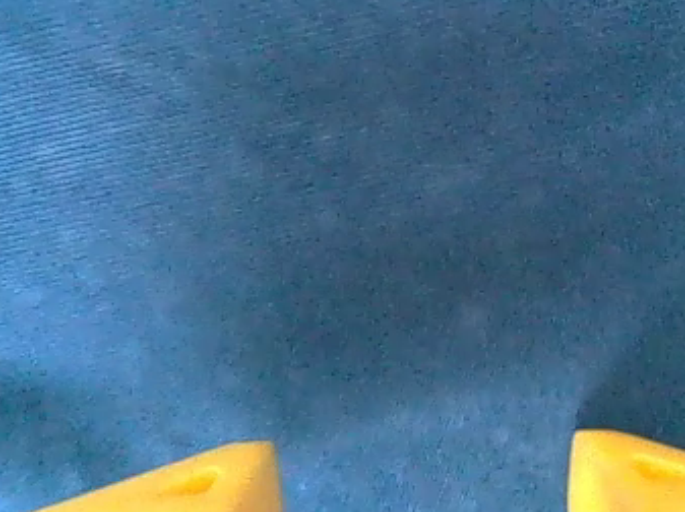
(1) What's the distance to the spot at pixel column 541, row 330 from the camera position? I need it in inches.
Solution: 4 in from the camera.
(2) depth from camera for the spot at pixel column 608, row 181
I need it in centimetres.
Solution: That's 8 cm.
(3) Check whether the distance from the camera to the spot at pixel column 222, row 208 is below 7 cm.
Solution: No.
